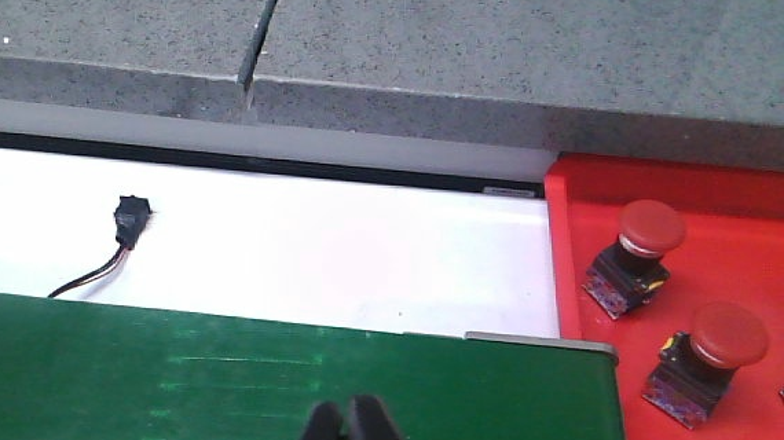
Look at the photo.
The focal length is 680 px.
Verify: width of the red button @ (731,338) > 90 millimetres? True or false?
false
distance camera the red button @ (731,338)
It's roughly 34.7 centimetres from the lens.
